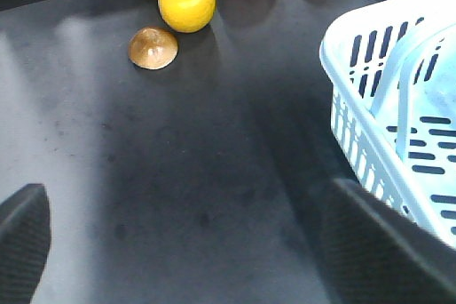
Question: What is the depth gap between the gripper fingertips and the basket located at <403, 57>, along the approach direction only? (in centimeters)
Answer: around 18.7 centimeters

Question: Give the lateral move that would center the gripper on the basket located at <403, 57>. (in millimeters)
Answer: 148 millimeters to the right

